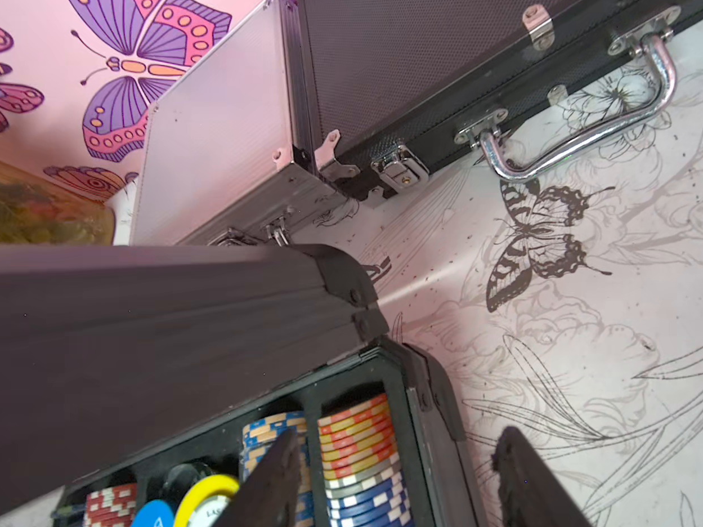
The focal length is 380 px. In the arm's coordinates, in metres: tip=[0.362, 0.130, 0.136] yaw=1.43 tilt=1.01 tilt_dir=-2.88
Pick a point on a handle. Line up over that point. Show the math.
Handle: pixel (652, 45)
Spot straight below the gripper: (531, 438)
Gap right in the picture ≈ 0.093 m
Gap up in the picture ≈ 0.173 m
Picture right, in the arm's axes = (cos(yaw), sin(yaw)) = (cos(1.43), sin(1.43)) = (0.140, 0.990)
Picture up, in the arm's axes = (-sin(yaw), cos(yaw)) = (-0.990, 0.140)
Move = gap right × picture right + gap up × picture up = 0.093 × (0.140, 0.990) + 0.173 × (-0.990, 0.140) = (-0.158, 0.116) m
Goal = tip + move = (0.362, 0.130) + (-0.158, 0.116) = (0.204, 0.246) m
Distance to move = √((-0.158)² + 0.116²) = 0.196 m
Lined up before the move (within 0.02 m)? 0.196 ≥ 0.02, so no
